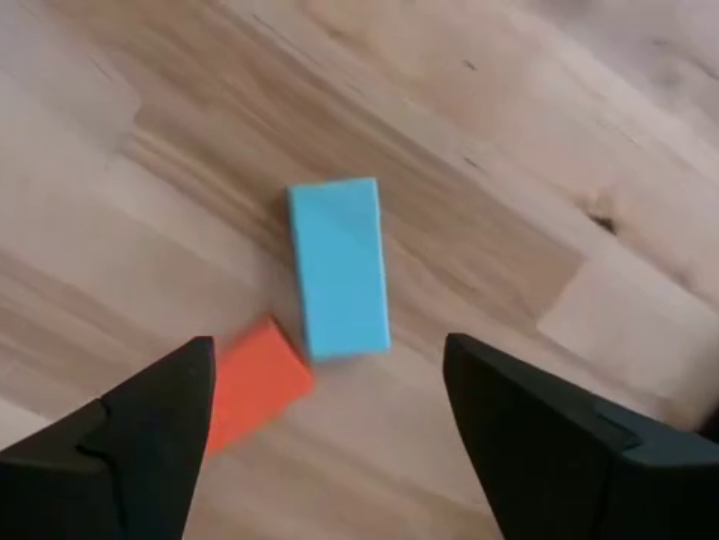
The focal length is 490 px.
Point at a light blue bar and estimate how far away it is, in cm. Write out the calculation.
Pixel: (336, 269)
Endpoints: (331, 183), (352, 354)
Size in pixels = √((352 − 331)² + (354 − 183)²) = 172 px
Actual size ≈ 6.1 cm
Distance = focal length × actual size / size in pixels = 490 × 6.1 / 172 = 17.4 cm
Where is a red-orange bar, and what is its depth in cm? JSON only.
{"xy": [252, 381], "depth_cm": 17.6}
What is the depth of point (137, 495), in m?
0.07
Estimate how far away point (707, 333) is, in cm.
19.6
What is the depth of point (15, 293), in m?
0.18
